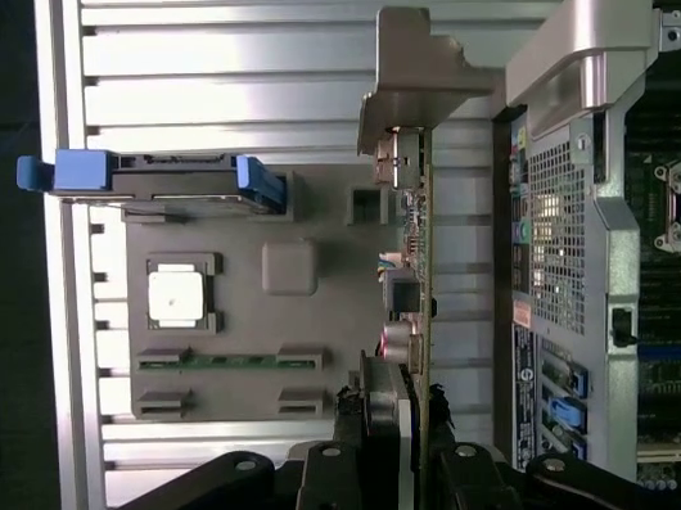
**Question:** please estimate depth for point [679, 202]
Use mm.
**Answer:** 385 millimeters

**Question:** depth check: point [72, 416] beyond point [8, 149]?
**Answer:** no

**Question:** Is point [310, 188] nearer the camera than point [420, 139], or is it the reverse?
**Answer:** point [420, 139]

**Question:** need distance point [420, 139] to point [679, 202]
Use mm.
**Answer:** 355 millimeters

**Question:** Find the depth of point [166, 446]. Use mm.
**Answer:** 428 millimeters

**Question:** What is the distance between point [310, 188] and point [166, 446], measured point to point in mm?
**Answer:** 248 millimeters

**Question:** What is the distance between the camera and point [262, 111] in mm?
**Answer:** 416 millimeters

